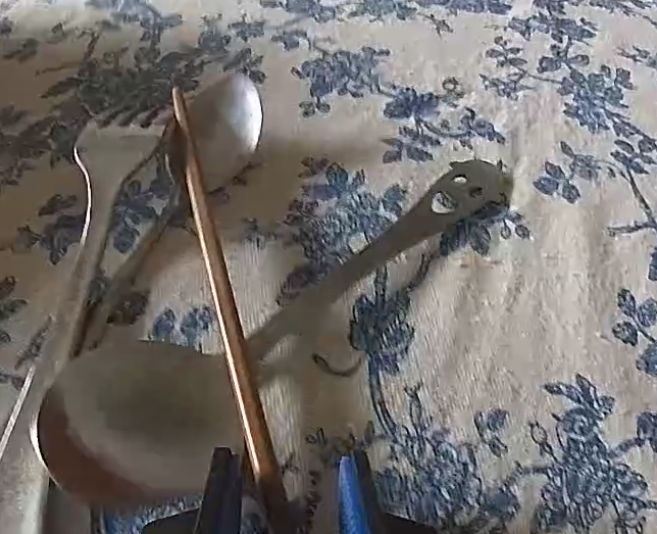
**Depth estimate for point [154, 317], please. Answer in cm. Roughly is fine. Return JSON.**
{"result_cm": 16}

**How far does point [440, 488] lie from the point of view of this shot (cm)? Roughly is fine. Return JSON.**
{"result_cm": 13}

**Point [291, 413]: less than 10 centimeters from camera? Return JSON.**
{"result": false}

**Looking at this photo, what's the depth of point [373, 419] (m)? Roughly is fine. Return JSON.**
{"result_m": 0.15}

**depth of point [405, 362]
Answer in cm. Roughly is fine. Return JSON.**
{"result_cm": 16}

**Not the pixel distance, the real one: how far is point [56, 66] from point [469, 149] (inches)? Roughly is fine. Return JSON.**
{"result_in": 7}

